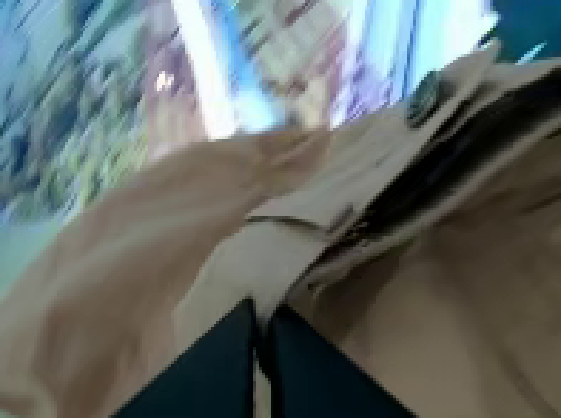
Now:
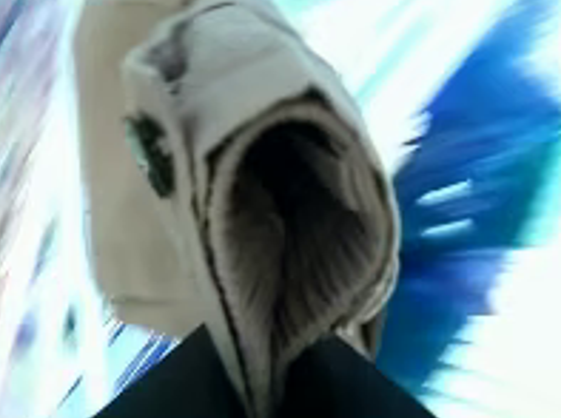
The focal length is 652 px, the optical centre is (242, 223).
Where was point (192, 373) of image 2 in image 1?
on the gripper
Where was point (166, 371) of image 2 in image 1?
on the gripper
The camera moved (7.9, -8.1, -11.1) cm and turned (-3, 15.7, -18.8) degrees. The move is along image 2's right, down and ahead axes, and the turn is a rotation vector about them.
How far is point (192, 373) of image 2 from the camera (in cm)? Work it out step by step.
Same point in image 1: it moves with the camera, so can't triangulate
Depth ~ 12.0 cm
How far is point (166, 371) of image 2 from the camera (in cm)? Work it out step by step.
Same point in image 1: it moves with the camera, so can't triangulate
Depth ~ 12.0 cm
